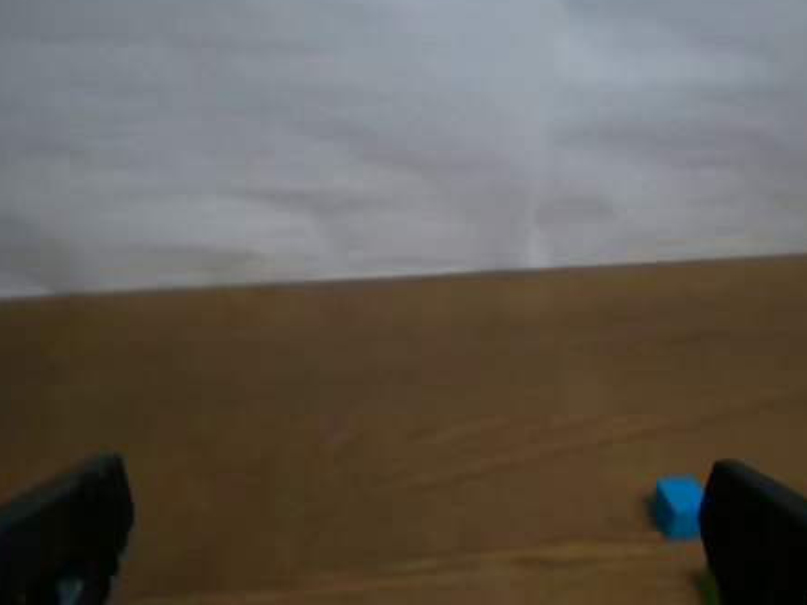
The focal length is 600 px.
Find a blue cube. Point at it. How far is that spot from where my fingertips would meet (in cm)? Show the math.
Where the fingertips would meet: pixel (410, 496), depth ≈ 9.6 cm
Blue cube: pixel (675, 503), depth ≈ 38.6 cm
Forward = object depth − fingertip depth = 38.6 − 9.6 = 29.0 cm
Right of the fingertips ≈ 17.5 cm
Down from the fingertips ≈ 11.3 cm
Total distance = √(forward² + right² + down²) = √(29.0² + 17.5² + 11.3²) = 35.7 cm
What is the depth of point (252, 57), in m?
0.583
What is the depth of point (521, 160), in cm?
67.2
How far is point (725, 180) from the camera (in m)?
0.720
